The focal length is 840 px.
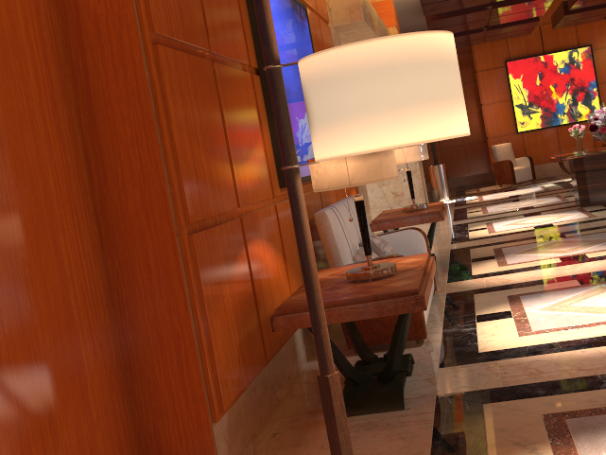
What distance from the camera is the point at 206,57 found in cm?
419

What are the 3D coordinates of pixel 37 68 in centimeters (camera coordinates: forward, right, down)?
(320, -101, -60)

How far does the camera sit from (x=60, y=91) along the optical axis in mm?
3363

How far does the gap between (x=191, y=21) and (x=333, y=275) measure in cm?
163

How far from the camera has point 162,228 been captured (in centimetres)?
344

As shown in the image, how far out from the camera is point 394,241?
22.6ft

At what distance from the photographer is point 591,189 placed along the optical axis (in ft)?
37.7

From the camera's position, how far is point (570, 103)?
19.2 m

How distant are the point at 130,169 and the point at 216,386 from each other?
3.18ft

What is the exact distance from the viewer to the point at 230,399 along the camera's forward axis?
365 cm

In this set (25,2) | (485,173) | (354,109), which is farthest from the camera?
(485,173)

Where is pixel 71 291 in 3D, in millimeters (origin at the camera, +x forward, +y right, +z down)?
(3199, -871, 241)

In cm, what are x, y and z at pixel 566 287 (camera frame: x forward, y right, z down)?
(628, 199, 45)

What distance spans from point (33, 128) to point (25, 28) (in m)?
0.39

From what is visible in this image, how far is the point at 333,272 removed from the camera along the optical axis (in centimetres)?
486

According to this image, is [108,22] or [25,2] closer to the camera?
[25,2]

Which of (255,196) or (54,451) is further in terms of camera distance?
(255,196)

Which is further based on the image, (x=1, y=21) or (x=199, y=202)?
(x=199, y=202)

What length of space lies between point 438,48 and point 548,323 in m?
4.09

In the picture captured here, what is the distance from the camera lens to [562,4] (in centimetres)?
1633

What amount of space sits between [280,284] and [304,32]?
108 inches

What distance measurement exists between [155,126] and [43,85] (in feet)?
1.49

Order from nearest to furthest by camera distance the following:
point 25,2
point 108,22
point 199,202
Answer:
1. point 25,2
2. point 108,22
3. point 199,202
